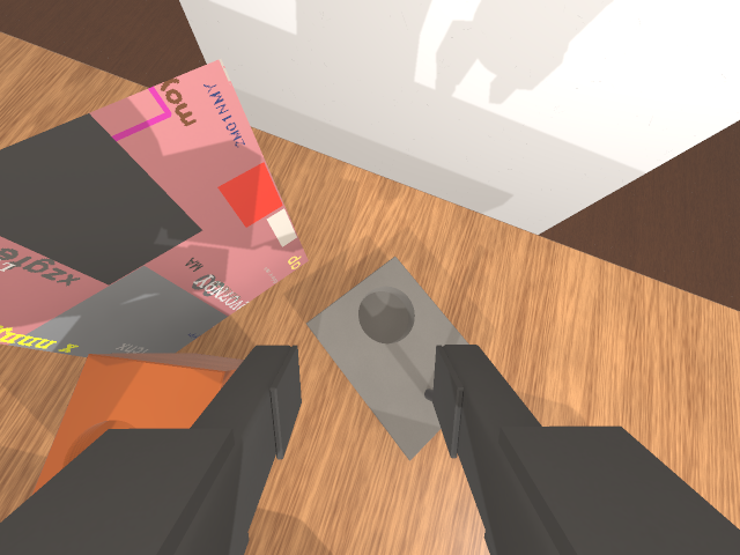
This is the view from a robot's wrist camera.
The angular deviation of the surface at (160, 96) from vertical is 12°.
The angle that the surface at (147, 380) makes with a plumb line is 90°.
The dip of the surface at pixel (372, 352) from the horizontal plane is 0°.
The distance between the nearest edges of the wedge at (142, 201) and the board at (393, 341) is 34mm.
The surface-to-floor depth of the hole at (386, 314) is 14mm.
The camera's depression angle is 73°.
